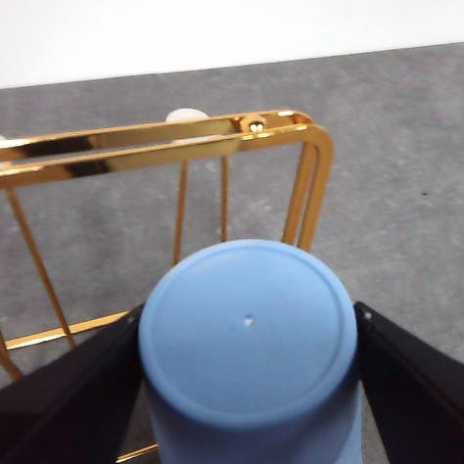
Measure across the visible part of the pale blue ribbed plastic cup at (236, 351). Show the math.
Real size: about 5.0 cm
Edges: (140, 351), (354, 351)
Size in the image = 354 - 140 = 214 px
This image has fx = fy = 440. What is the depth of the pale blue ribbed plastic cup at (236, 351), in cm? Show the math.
Depth = focal length * real size / size in the image = 440 * 5.0 / 214 = 10.3 cm
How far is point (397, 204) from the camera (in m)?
0.389
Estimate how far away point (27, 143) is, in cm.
11.9
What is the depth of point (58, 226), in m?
0.342
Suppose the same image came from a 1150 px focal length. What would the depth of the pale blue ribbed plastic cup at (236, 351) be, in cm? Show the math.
Depth = focal length * real size / size in the image = 1150 * 5.0 / 214 = 26.9 cm
